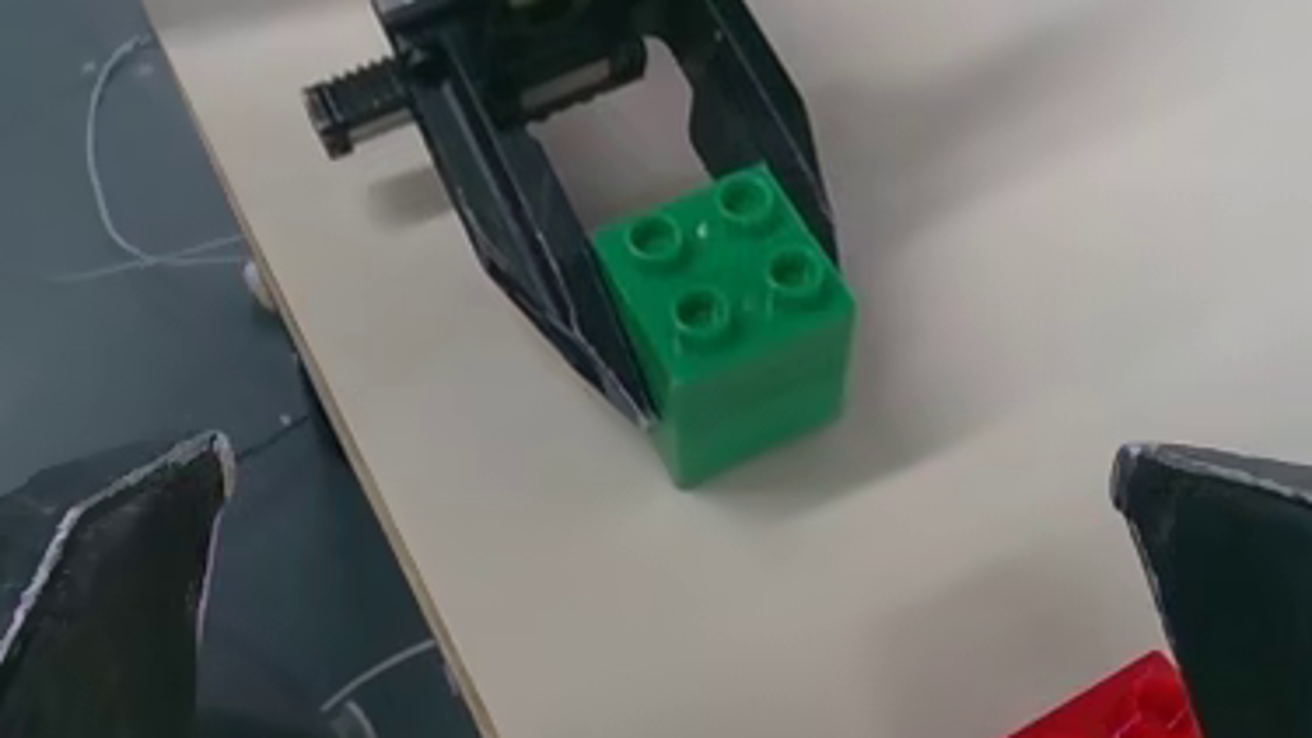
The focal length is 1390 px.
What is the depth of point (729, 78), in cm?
23.5
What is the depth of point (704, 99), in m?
0.243
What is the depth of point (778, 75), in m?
0.233
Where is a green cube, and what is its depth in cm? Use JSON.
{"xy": [732, 295], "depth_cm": 21.0}
